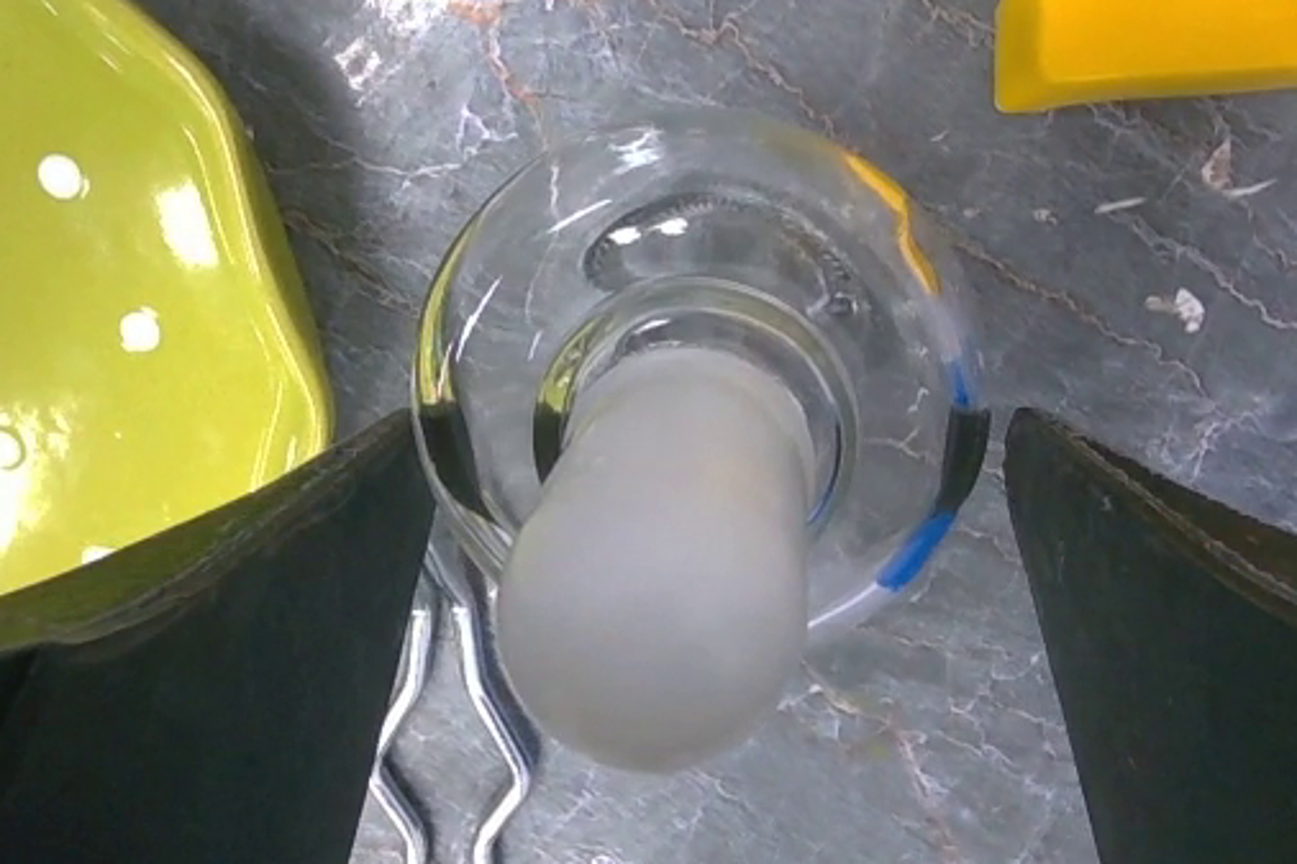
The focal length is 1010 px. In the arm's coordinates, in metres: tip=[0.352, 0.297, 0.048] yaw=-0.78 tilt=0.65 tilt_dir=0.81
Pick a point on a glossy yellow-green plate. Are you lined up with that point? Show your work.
Glossy yellow-green plate: at (119, 365)
Where the gripper would land, going straight down: (720, 436)
Offset right in the picture ≈ -0.105 m
Offset up in the picture ≈ 0.004 m
Picture right, in the arm's axes = (cos(yaw), sin(yaw)) = (cos(-0.78), sin(-0.78)) = (0.711, -0.703)
Picture up, in the arm's axes = (-sin(yaw), cos(yaw)) = (0.703, 0.711)
Move = offset right × picture right + offset up × picture up = -0.105 × (0.711, -0.703) + 0.004 × (0.703, 0.711) = (-0.072, 0.077) m
Goal = tip + move = (0.352, 0.297) + (-0.072, 0.077) = (0.280, 0.374) m
Distance to move = √((-0.072)² + 0.077²) = 0.105 m
Lined up (within 0.02 m)? 0.105 ≥ 0.02, so no
